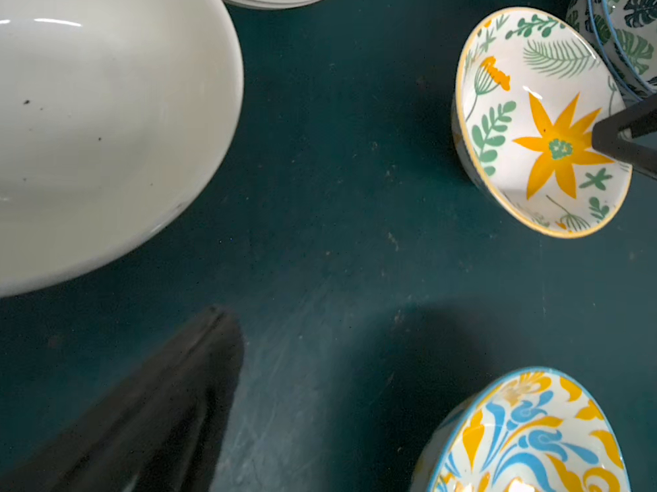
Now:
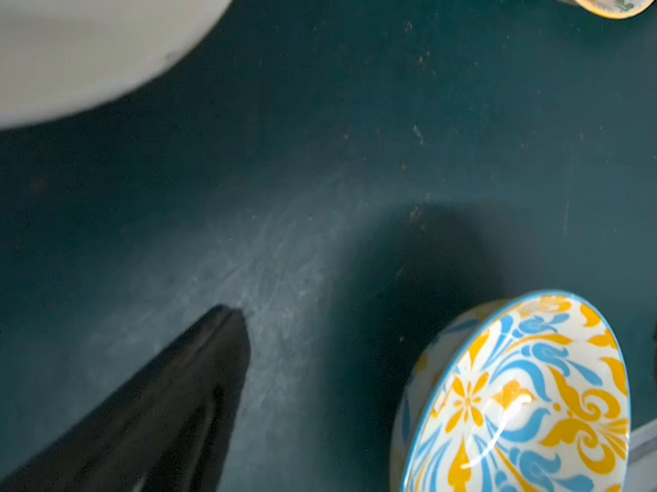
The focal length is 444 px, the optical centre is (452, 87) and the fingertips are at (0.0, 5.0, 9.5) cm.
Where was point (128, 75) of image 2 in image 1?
[143, 228]
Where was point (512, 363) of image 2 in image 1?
[512, 458]
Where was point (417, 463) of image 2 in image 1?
out of view
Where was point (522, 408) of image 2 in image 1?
out of view
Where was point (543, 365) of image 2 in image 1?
[542, 455]
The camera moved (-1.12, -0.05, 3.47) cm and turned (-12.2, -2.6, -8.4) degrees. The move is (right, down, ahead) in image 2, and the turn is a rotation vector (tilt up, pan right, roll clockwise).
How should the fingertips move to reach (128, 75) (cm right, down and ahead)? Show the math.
In image 1: (143, 228)
Lens distortion: small
Corrected for the turn = (143, 228) rotated by (12.2, 2.6, 8.4) degrees = (172, 85)
Disparity in x = 172 - 128 = 44 px
Pixels from centre = 172 - 452 = -280 px
Depth = (focal length · move right - pixels from centre · move ahead) / disparity = (444 · (-1.12) - (-280) · 3.47) / 44 = (-497.28 - (-971.6)) / 44 = 474.32 / 44 = 10.8 cm
Right of the camera = (x - centre x) · depth / focal length = (128 - 452) · 10.8 / 444 = -7.9 cm
Down from the camera = (y - centre y) · depth / focal length = (75 - 87) · 10.8 / 444 = -0.3 cm
From the fingertips = (right, down, depth) - fingertips = (-7.9, -0.3, 10.8) - (0.0, 5.0, 9.5) = (-7.9, -5.3, 1.3) cm
Between the fingers? no
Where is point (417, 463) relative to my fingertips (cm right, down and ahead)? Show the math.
In image 1: out of view, so can't triangulate
Estimated depth ≈ 16.7 cm
Right of the camera ≈ -1.3 cm
Down from the camera ≈ 13.3 cm
From the fingertips = (right, down, depth) - fingertips = (-1.3, 13.3, 16.7) - (0.0, 5.0, 9.5) = (-1.3, 8.3, 7.2) cm
Between the fingers? no
